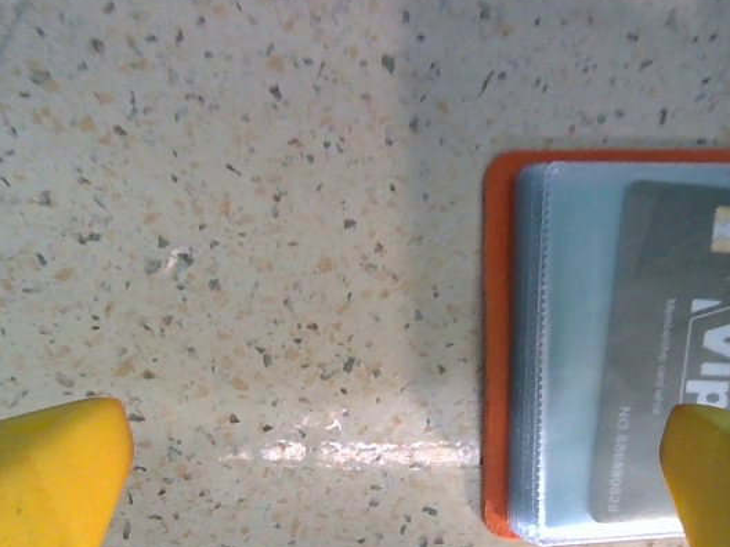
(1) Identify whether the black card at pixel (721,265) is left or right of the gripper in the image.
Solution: right
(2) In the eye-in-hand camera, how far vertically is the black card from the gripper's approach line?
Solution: 6 mm up
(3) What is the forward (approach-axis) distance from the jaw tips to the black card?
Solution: about 47 mm
